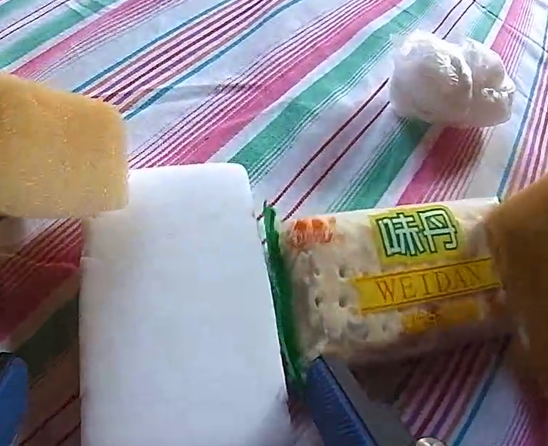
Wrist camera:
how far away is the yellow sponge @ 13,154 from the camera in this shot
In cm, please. About 8.8 cm from the camera.
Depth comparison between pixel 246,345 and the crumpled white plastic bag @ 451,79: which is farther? I'd go with the crumpled white plastic bag @ 451,79.
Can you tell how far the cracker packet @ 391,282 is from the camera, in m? Roughly 0.136 m.
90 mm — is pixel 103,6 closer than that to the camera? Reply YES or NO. NO
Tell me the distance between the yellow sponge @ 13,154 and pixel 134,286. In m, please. Best guess: 0.052 m.
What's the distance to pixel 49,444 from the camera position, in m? Somewhere near 0.107 m.
